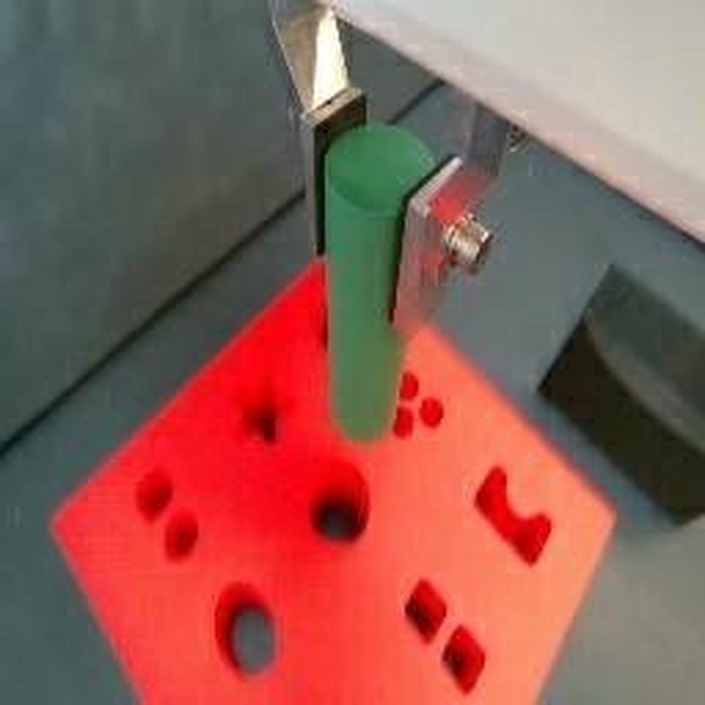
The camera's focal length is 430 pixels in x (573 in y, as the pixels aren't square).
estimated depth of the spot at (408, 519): 24.4 cm.
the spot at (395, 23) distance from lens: 7.9 cm.
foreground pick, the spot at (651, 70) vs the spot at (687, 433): The spot at (651, 70).
